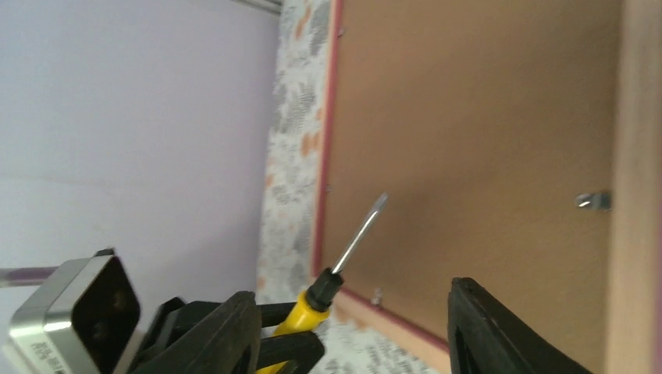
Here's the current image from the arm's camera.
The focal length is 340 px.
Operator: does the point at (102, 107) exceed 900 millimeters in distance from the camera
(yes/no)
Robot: no
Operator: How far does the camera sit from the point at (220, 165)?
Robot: Close to 700 millimeters.
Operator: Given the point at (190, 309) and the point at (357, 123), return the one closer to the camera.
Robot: The point at (190, 309).
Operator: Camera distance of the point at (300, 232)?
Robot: I'd estimate 505 millimeters.
